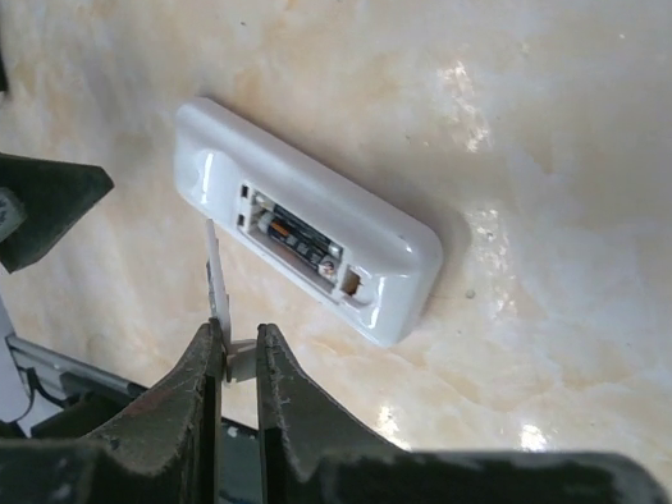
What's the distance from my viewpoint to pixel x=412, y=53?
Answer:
From the look of it, pixel x=412, y=53 is 0.172 metres from the camera.
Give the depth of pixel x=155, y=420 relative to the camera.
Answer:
From the viewpoint of this photo, pixel x=155, y=420 is 0.080 metres away.
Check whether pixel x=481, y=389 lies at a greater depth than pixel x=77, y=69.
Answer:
No.
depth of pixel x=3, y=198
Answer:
The distance between the camera and pixel x=3, y=198 comes out to 0.184 metres.
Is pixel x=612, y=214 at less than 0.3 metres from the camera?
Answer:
Yes.
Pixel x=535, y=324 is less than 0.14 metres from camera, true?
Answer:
No.
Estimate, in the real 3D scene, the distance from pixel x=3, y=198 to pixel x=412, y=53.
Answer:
Pixel x=3, y=198 and pixel x=412, y=53 are 0.148 metres apart.
